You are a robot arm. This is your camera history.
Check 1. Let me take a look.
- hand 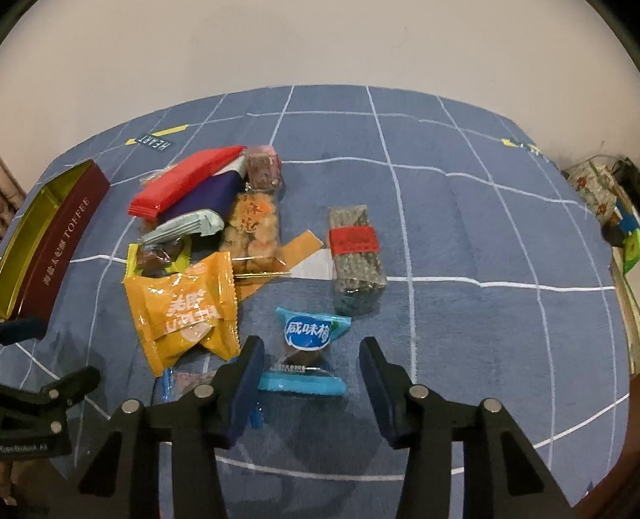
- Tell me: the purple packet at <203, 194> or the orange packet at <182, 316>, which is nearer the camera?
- the orange packet
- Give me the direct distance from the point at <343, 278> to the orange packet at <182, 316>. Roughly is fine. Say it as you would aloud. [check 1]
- nine centimetres
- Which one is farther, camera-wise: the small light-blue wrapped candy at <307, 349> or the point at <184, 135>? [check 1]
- the point at <184, 135>
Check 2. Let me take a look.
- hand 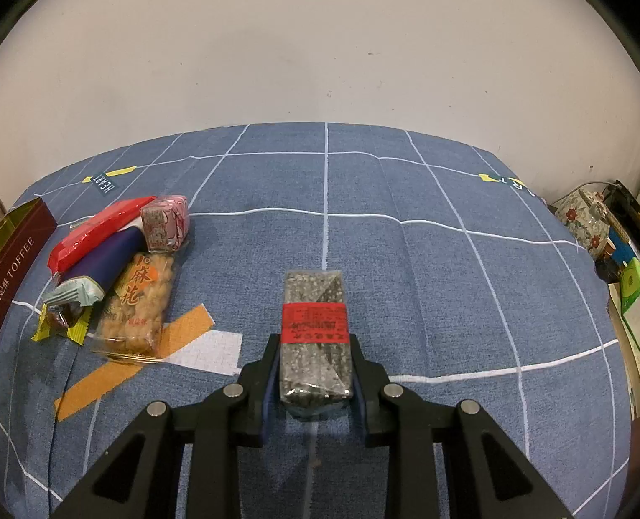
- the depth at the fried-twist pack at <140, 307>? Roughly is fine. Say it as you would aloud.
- twelve centimetres
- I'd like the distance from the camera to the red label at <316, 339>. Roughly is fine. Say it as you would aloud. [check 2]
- nine centimetres
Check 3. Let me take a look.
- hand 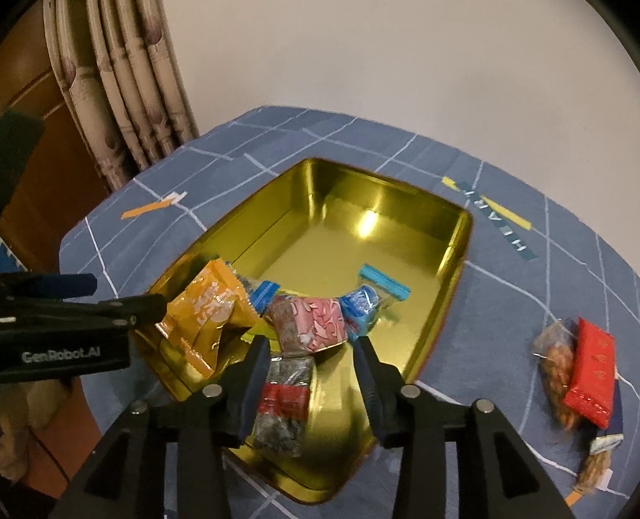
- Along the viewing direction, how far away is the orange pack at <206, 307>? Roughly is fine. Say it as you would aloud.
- sixteen centimetres
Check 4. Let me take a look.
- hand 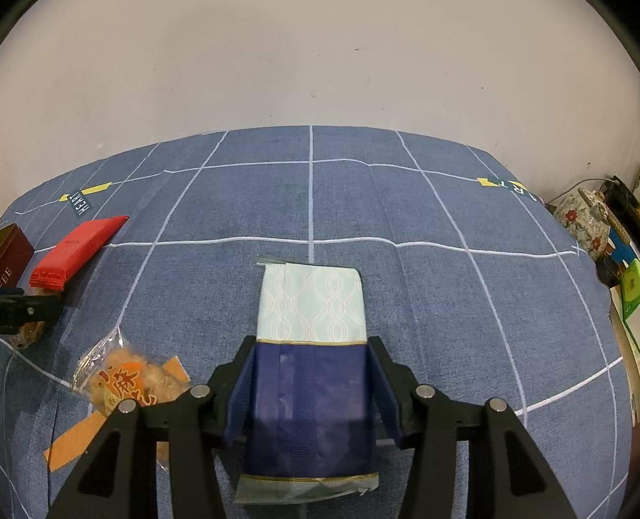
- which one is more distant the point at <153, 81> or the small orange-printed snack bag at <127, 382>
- the point at <153, 81>
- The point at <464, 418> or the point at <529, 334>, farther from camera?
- the point at <529, 334>
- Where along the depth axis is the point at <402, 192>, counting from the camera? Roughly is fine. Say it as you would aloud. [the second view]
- twenty-three centimetres
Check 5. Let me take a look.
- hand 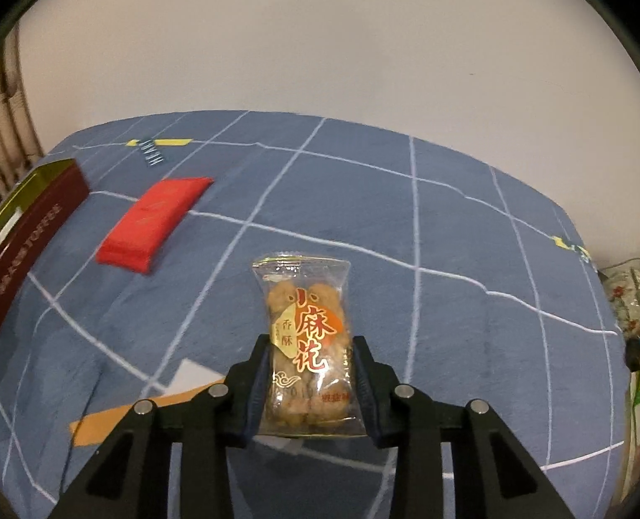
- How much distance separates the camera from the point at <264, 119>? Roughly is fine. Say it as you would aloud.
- thirty-three centimetres
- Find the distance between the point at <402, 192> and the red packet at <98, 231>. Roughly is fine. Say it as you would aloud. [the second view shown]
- twenty-six centimetres
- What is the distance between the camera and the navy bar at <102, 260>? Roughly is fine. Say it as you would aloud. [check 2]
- twelve centimetres
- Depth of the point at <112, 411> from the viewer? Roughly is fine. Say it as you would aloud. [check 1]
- eleven centimetres
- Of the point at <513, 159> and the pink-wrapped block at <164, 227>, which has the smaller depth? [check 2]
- the pink-wrapped block at <164, 227>
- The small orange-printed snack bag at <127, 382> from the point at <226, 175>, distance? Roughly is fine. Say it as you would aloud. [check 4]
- twenty-two centimetres
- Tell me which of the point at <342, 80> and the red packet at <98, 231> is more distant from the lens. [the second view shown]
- the point at <342, 80>
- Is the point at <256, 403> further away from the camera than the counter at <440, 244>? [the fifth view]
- no
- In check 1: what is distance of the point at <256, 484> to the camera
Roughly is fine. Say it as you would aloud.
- ten centimetres
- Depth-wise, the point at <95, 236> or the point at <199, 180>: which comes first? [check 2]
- the point at <95, 236>
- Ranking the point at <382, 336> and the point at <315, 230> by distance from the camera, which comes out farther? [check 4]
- the point at <315, 230>
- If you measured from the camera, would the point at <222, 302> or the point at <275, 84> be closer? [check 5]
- the point at <222, 302>
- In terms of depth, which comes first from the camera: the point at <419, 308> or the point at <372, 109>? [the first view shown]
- the point at <419, 308>
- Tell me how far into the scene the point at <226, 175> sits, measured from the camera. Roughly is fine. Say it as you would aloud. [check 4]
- twenty-four centimetres
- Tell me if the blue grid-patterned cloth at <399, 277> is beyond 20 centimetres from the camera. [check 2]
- no
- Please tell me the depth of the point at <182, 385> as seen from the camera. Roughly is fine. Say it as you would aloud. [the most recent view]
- eleven centimetres
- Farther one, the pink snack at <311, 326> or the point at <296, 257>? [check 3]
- the point at <296, 257>
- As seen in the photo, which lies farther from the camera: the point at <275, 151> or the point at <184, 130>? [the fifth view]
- the point at <184, 130>
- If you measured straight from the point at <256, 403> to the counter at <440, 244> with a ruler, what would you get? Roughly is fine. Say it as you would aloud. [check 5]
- seventeen centimetres
